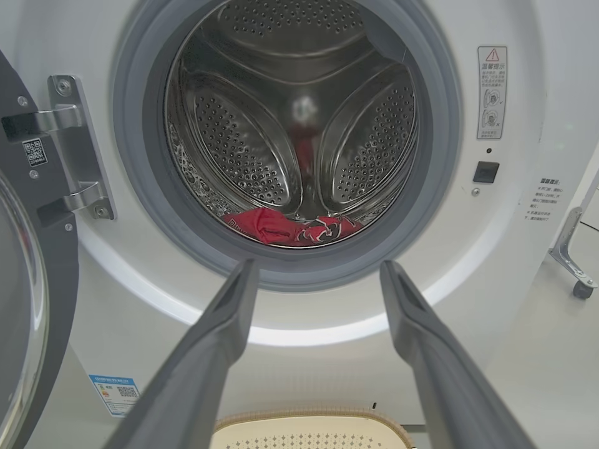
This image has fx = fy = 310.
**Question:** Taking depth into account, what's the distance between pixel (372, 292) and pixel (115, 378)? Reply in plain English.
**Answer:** The distance from pixel (372, 292) to pixel (115, 378) is 369 mm.

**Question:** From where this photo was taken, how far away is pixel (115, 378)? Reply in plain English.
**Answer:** The picture puts pixel (115, 378) at a depth of 437 mm.

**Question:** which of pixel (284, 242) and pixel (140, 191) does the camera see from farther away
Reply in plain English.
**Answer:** In this photo, of pixel (284, 242) and pixel (140, 191), the more distant one is pixel (284, 242).

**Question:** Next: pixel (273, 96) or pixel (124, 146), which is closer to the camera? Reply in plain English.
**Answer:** Between pixel (273, 96) and pixel (124, 146), the one closer to the camera is pixel (124, 146).

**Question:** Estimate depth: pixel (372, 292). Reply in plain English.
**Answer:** The distance from the camera to pixel (372, 292) comes out to 363 mm.

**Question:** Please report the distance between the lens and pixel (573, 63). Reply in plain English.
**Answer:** From the look of it, pixel (573, 63) is 218 mm from the camera.

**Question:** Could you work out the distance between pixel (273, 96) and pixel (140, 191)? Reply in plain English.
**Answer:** The distance of pixel (273, 96) from pixel (140, 191) is about 311 mm.

